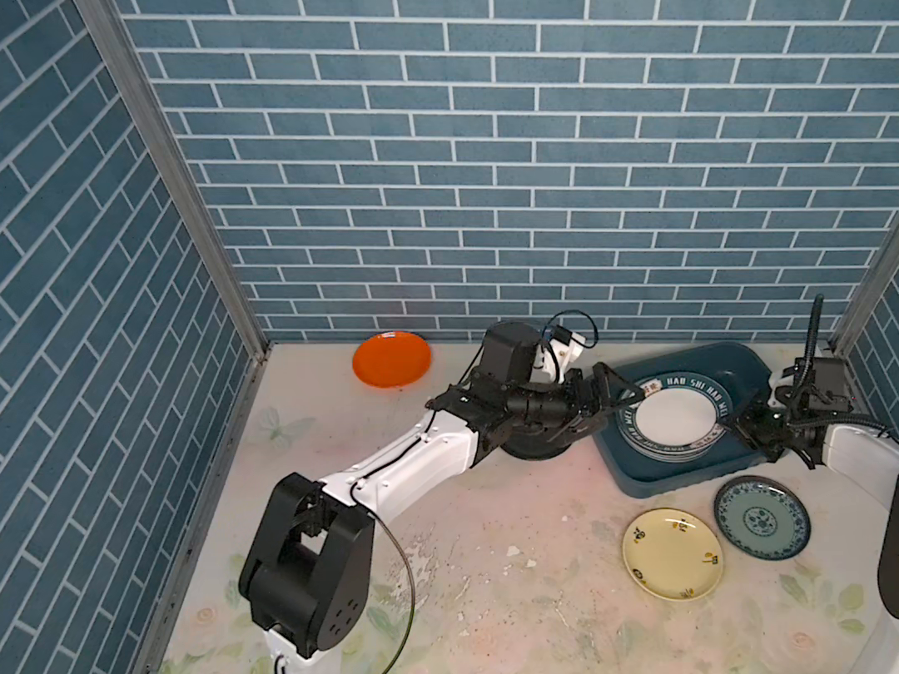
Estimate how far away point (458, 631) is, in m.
0.874
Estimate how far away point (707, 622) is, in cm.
88.6
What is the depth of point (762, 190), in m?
1.024
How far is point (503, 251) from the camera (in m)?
1.117
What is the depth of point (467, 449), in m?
0.647
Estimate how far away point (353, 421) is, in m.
1.139
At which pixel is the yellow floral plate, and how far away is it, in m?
(668, 554), 0.954 m
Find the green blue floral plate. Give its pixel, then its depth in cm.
(766, 518), 99.0 cm
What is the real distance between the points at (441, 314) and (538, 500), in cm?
44.9
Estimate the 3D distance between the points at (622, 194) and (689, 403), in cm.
38.1
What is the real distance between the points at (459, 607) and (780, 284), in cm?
83.3
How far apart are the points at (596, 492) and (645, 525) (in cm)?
10.1
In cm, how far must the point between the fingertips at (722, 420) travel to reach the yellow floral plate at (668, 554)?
23.4
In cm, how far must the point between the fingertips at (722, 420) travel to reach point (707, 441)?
5.2
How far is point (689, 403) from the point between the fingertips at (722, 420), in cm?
9.9
